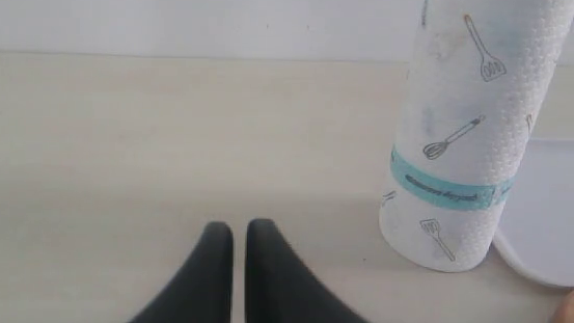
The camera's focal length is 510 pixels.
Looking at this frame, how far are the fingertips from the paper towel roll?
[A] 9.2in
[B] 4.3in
[A]

